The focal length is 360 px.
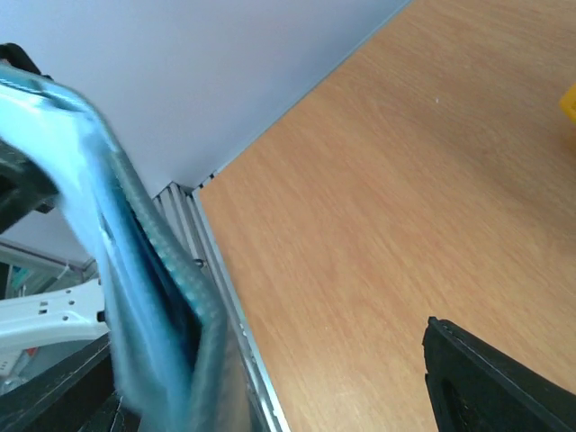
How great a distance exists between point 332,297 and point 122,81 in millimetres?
462

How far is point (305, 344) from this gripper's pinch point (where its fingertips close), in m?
0.36

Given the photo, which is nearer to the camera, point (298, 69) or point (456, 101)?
point (456, 101)

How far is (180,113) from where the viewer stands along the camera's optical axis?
24.96 inches

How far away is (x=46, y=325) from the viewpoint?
389mm

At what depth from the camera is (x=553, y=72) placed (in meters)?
0.41

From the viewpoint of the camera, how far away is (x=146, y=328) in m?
0.07

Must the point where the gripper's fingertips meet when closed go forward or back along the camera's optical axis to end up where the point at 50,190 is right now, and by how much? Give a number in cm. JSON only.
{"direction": "forward", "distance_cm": 3.4}

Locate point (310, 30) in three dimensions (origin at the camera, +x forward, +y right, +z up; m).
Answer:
(0.623, 0.044, 0.324)

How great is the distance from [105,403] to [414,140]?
0.47 metres

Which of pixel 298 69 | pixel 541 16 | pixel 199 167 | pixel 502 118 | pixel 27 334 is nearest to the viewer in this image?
pixel 27 334

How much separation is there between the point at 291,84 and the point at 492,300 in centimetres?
51.0

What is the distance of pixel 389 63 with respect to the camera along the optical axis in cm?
55.8

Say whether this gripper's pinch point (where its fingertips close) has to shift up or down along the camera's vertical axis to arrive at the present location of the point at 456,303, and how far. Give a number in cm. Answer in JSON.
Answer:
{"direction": "down", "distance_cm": 6.0}

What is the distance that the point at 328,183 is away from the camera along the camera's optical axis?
52.1 cm

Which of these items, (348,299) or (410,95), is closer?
(348,299)

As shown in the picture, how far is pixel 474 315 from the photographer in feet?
1.15

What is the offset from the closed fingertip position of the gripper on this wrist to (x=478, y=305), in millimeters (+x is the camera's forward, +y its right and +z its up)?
(257, 193, -59)

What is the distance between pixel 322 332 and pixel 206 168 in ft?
1.46

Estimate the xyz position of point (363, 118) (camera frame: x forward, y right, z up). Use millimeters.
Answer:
(538, 118, 145)

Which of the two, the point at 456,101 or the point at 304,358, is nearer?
the point at 304,358

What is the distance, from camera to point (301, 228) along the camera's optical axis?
51.0 centimetres

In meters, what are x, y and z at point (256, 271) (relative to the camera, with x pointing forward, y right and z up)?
(0.520, -0.042, -0.085)

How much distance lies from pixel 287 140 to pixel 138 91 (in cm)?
25.9

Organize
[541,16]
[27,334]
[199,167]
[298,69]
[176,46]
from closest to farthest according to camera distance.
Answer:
[27,334], [541,16], [176,46], [298,69], [199,167]

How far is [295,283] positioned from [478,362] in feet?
1.36

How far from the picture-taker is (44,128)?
0.335 feet
